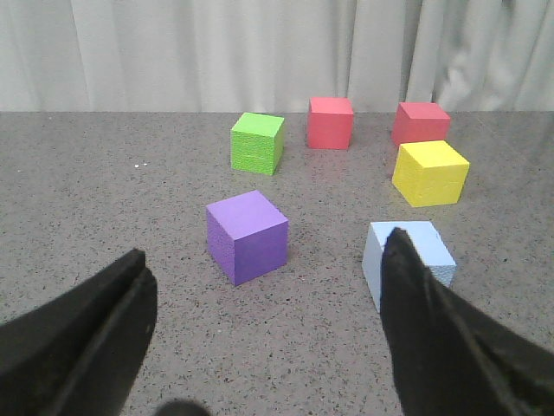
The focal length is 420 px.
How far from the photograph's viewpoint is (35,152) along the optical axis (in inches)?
23.84

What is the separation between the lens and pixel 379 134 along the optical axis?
2.279 ft

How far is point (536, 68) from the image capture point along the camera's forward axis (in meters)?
0.766

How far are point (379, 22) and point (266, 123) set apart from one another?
0.268 meters

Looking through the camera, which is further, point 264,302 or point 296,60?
point 296,60

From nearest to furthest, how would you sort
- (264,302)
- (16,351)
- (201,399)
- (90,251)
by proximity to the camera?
(16,351)
(201,399)
(264,302)
(90,251)

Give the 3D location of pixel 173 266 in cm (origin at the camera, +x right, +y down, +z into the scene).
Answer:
(-10.5, 7.8, 42.9)

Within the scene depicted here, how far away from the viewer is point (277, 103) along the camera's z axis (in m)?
0.751

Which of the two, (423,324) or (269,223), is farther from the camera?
(269,223)

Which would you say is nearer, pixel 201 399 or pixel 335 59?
pixel 201 399

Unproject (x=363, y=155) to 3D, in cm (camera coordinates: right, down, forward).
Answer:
(12.9, -5.0, 63.5)

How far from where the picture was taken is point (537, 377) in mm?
65

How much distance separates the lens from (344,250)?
45.9 centimetres

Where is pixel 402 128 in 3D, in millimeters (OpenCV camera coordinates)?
(188, -90, 638)

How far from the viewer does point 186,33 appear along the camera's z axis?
0.674 meters

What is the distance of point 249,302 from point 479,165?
419 mm

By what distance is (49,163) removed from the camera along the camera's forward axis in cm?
58.3

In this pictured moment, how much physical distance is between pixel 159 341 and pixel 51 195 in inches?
10.67

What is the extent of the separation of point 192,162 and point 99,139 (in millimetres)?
159

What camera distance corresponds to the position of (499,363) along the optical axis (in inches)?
2.76

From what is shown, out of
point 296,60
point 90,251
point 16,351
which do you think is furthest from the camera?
point 296,60

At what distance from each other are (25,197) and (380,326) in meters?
0.434

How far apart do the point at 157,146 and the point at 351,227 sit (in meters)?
0.320
